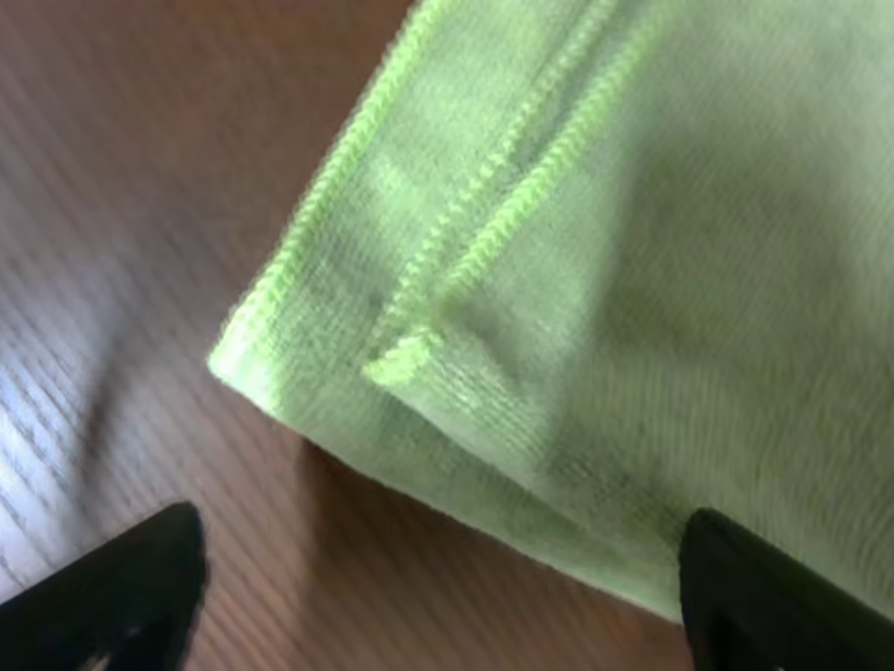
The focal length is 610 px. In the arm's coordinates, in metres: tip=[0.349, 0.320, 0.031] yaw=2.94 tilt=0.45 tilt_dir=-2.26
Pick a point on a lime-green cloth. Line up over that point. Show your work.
Lime-green cloth: pixel (643, 297)
Where the gripper would land: (402, 492)
Error right in the picture: about 0.052 m
Error up in the picture: about 0.041 m
Picture right, in the arm's axes = (cos(yaw), sin(yaw)) = (cos(2.94), sin(2.94)) = (-0.980, 0.200)
Picture up, in the arm's axes = (-sin(yaw), cos(yaw)) = (-0.200, -0.980)
Move = error right * picture right + error up * picture up = 0.052 * (-0.980, 0.200) + 0.041 * (-0.200, -0.980) = (-0.059, -0.030) m
New position = tip + move = (0.349, 0.320) + (-0.059, -0.030) = (0.290, 0.290) m
Length of the move = sqrt((-0.059)^2 + (-0.030)^2) = 0.066 m
Already lined up (within 0.02 m)? 0.066 >= 0.02, so no
